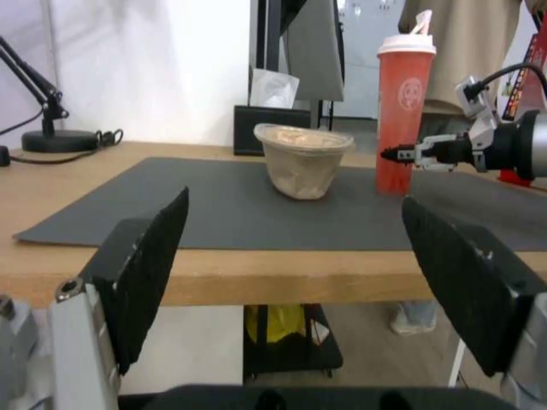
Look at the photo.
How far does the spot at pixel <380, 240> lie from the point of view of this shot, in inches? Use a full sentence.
The distance between the lens and the spot at pixel <380, 240> is 12.0 inches.
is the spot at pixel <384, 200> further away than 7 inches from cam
Yes.
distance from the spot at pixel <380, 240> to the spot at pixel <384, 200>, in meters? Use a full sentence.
The real-world distance between the spot at pixel <380, 240> and the spot at pixel <384, 200> is approximately 0.141 meters.
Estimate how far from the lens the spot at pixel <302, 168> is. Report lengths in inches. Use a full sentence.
Seen from the camera, the spot at pixel <302, 168> lies at a depth of 14.4 inches.
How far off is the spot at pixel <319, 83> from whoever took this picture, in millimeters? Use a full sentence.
Seen from the camera, the spot at pixel <319, 83> lies at a depth of 1918 millimeters.
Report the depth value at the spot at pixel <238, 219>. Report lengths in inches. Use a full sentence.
The distance from the camera to the spot at pixel <238, 219> is 13.0 inches.
